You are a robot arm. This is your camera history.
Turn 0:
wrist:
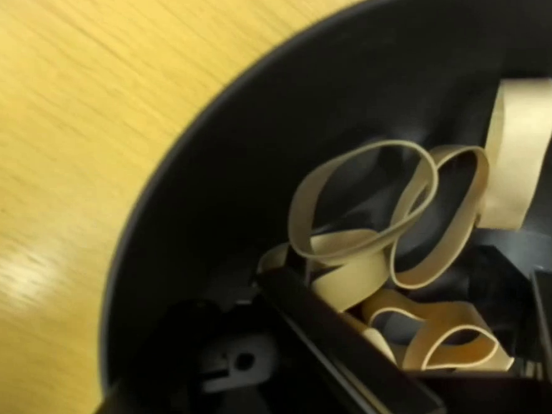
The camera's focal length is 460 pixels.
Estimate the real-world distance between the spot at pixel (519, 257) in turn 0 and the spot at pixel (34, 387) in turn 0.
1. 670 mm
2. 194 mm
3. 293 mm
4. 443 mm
2.
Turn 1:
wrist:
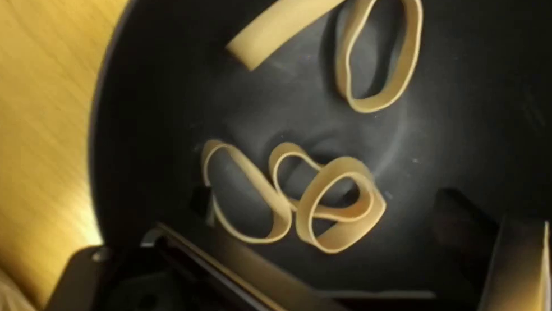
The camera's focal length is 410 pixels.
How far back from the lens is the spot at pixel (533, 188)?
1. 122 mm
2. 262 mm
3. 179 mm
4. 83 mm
3.
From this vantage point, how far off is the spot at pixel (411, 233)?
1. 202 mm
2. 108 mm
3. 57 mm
1.
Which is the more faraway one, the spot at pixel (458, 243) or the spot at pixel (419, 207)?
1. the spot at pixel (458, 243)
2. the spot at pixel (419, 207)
2.
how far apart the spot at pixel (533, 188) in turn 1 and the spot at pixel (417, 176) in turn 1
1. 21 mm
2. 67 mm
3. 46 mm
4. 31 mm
3.
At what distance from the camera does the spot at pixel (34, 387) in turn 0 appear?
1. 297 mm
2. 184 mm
2.
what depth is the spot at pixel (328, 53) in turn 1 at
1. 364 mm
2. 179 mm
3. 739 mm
2.
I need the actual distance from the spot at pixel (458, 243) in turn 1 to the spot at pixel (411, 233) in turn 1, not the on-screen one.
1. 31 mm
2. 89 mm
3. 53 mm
3.
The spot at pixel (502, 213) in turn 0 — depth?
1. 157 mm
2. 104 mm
1.
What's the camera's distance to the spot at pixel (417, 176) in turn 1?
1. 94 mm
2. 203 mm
2.
